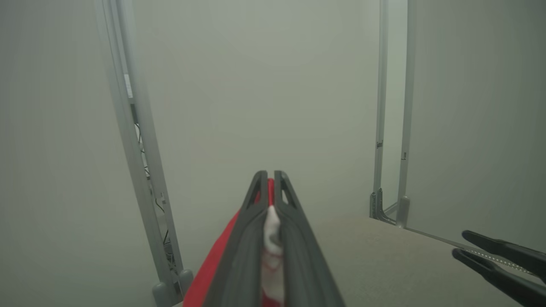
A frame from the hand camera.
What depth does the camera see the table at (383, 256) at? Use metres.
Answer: 0.441 m, roughly.
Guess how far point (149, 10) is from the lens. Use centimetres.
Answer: About 47.5 cm from the camera.
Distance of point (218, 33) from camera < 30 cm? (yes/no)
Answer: no
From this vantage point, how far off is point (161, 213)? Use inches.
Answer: Somewhere near 22.7 in.
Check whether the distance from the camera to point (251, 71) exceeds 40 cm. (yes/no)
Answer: yes
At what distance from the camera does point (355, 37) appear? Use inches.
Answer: Approximately 33.3 in.
